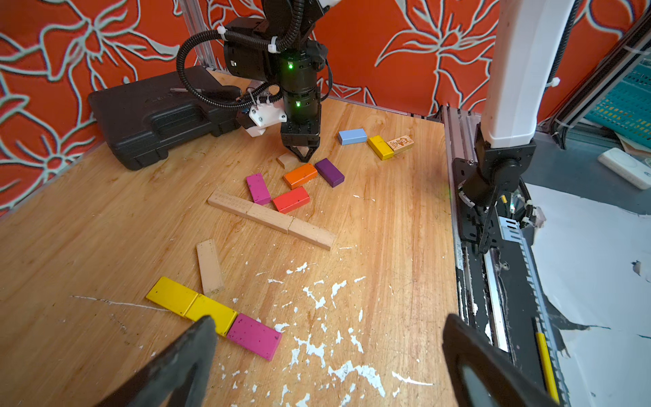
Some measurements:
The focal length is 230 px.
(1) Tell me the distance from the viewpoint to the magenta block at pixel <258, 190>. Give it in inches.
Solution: 16.3 inches
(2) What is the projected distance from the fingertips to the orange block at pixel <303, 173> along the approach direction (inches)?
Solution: 14.1 inches
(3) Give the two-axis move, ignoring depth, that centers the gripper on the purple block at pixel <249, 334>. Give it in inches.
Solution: 3.9 inches to the left and 7.1 inches down
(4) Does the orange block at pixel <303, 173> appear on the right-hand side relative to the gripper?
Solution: no
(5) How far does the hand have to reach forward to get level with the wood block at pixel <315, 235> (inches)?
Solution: 9.5 inches
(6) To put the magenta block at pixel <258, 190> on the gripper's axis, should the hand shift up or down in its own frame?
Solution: down
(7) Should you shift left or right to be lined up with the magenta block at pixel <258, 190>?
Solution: left
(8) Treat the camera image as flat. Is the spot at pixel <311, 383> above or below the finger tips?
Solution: below
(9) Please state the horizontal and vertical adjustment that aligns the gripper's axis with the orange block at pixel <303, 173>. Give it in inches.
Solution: 2.0 inches to the left and 3.0 inches down
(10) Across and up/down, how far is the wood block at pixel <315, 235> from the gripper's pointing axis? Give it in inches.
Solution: 0.9 inches to the left and 5.2 inches down
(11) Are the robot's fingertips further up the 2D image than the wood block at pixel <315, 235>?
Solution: no
